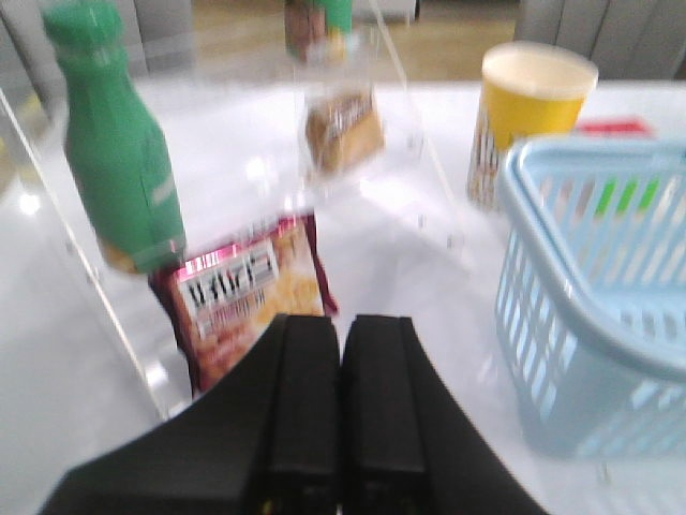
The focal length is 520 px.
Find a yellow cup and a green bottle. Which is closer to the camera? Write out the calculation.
Yellow cup: at (531, 113), depth ≈ 54.3 cm
Green bottle: at (113, 150), depth ≈ 34.0 cm
Comparison: 34.0 < 54.3
Closer to the camera: green bottle
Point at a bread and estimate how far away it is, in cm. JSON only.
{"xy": [341, 129], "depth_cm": 48.7}
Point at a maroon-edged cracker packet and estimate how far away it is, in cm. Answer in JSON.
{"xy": [241, 295], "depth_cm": 41.6}
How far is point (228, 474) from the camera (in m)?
0.065
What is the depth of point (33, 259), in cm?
57.0
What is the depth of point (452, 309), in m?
0.538
